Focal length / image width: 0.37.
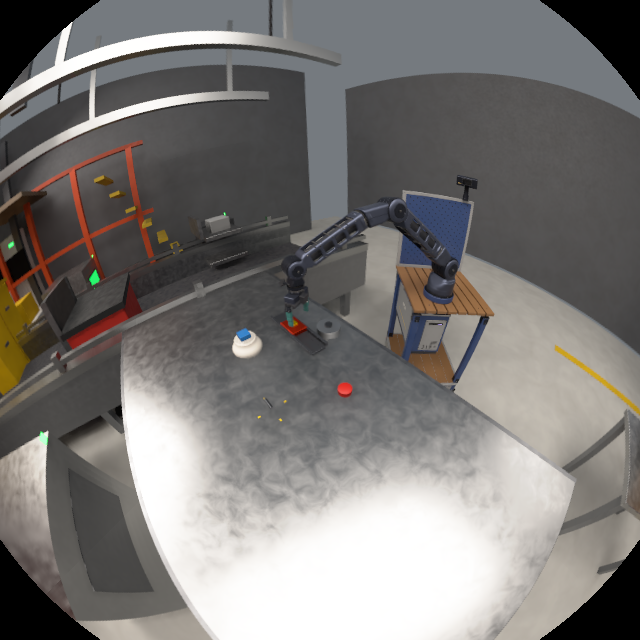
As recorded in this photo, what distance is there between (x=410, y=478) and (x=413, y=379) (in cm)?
39.0

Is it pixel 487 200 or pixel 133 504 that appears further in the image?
pixel 487 200

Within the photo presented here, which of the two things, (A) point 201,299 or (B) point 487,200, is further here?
(B) point 487,200

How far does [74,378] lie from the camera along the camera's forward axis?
2.989 ft

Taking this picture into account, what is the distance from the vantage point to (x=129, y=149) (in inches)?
79.23

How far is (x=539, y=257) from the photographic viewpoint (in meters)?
3.02

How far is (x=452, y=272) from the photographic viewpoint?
3.809 feet

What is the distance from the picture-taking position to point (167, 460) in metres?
0.56

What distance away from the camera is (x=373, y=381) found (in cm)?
84.1

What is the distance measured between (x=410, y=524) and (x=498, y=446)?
1.330ft

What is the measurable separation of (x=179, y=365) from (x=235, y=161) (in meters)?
4.46

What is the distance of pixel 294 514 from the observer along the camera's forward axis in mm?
470

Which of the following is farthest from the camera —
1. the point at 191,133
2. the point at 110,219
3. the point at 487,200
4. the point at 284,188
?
the point at 284,188

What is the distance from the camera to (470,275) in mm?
3472

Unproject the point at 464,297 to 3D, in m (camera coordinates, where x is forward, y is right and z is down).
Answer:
(1.319, 0.941, -0.147)

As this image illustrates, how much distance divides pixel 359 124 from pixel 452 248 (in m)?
5.78

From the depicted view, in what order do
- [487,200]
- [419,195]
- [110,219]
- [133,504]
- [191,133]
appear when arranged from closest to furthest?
[133,504] < [419,195] < [110,219] < [191,133] < [487,200]

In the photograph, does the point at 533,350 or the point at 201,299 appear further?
the point at 533,350

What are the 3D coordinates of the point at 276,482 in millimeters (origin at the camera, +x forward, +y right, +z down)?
(548, -124, 464)

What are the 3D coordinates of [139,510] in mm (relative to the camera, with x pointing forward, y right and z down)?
(742, -1060, 1119)

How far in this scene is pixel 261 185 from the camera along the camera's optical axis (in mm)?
4299

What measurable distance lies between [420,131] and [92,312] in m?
6.31

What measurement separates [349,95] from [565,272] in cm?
687.0
